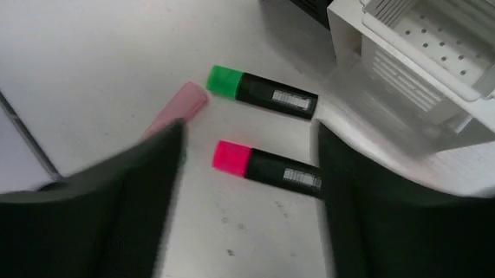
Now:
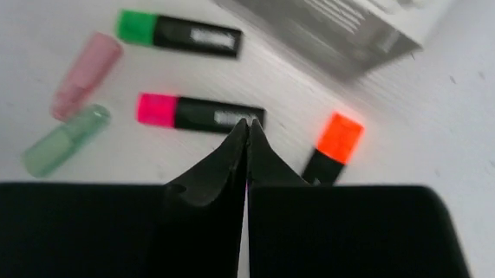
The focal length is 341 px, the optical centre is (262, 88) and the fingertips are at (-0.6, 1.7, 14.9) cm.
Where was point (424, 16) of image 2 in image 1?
out of view
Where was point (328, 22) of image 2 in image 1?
[399, 96]
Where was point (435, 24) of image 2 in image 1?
out of view
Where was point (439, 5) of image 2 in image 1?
out of view
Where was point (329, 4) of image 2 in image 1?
[405, 83]
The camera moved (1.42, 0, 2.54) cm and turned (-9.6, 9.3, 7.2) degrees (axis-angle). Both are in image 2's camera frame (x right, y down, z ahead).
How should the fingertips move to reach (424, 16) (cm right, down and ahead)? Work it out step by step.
In image 1: out of view, so can't triangulate
Depth ≈ 14.4 cm
Right of the camera = (x − centre x) × depth / focal length = (424 − 262) × 14.4 / 341 = 6.8 cm
Down from the camera = (y − centre y) × depth / focal length = (16 − 88) × 14.4 / 341 = -3.0 cm
From the fingertips = (right, down, depth) − fingertips = (6.8, -3.0, 14.4) − (-0.6, 1.7, 14.9) = (7.4, -4.7, -0.5) cm
Between the fingers? no
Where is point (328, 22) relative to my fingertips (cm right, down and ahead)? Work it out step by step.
In image 1: (399, 96)
Lens distortion: small
With the camera's turn undone = (399, 96) rotated by (9.6, -9.3, -7.2) degrees = (336, 26)
Shift in x = 336 − 328 = 8 px, too small to triangulate
Depth ≈ 25.0 cm
Right of the camera = (x − centre x) × depth / focal length = (328 − 262) × 25.0 / 341 = 4.8 cm
Down from the camera = (y − centre y) × depth / focal length = (22 − 88) × 25.0 / 341 = -4.8 cm
From the fingertips = (right, down, depth) − fingertips = (4.8, -4.8, 25.0) − (-0.6, 1.7, 14.9) = (5.4, -6.5, 10.1) cm
Between the fingers? no
